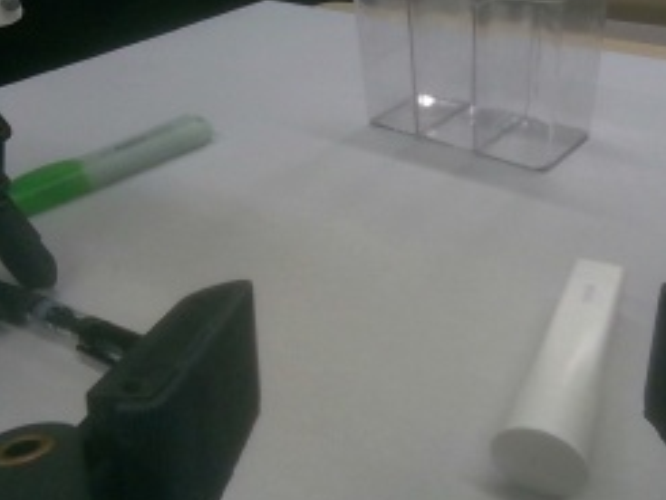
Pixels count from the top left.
Work out which of the surface at column 414, row 357 and the surface at column 226, row 93 is closer to the camera. Reply in plain English.

The surface at column 414, row 357 and the surface at column 226, row 93 differ in depth, and the closer of them is the surface at column 414, row 357.

Work out which of the surface at column 360, row 319 and the surface at column 243, row 218 is closer to the camera. Reply in plain English.

The surface at column 360, row 319 and the surface at column 243, row 218 differ in depth, and the closer of them is the surface at column 360, row 319.

Work out which of the surface at column 85, row 126 and the surface at column 381, row 408 is closer to the camera. Reply in plain English.

The surface at column 85, row 126 and the surface at column 381, row 408 differ in depth, and the closer of them is the surface at column 381, row 408.

The surface at column 172, row 36 is how far from the camera? Reply in plain English.

From the look of it, the surface at column 172, row 36 is 23.6 in from the camera.

